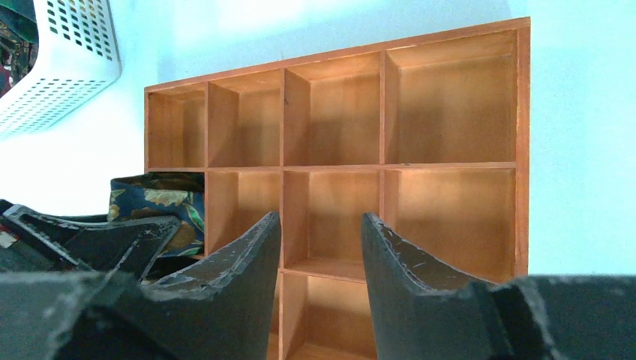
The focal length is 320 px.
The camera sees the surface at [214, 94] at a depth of 31 centimeters.
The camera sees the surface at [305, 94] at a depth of 30 centimeters.
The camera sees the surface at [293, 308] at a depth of 28 centimeters.
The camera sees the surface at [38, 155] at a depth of 53 centimeters.
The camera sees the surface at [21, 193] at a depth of 56 centimeters.
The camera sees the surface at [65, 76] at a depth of 36 centimeters.
